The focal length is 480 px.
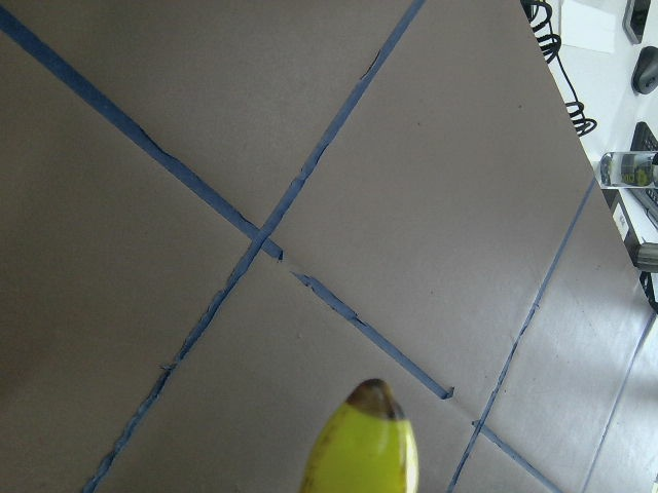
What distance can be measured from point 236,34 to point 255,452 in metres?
0.311

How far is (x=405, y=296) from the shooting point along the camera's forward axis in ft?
1.527

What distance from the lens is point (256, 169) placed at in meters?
0.346

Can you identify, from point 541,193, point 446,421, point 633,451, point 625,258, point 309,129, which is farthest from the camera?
point 633,451

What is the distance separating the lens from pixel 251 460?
37.4 cm

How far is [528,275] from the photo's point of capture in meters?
0.607

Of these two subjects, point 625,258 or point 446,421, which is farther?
point 625,258

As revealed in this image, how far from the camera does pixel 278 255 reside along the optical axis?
367mm

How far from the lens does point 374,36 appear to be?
0.401 metres

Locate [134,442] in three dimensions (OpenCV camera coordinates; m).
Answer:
(-0.128, 0.127, 0.314)

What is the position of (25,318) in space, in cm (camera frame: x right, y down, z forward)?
(-17.0, 3.9, 26.6)

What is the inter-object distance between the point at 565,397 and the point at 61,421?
0.688 meters

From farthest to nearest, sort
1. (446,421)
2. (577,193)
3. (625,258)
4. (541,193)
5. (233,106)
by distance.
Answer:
(625,258), (577,193), (541,193), (446,421), (233,106)

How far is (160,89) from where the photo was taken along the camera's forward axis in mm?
297

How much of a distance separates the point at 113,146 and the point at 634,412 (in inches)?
41.17

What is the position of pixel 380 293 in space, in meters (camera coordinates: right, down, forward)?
(0.048, 0.041, 0.443)

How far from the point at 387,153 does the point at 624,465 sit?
2.919 feet

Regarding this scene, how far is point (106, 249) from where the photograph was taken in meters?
0.289

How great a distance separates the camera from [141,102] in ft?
0.956

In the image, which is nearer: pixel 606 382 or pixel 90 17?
pixel 90 17

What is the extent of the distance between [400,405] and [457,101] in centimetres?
31.0

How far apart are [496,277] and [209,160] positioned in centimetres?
37.7
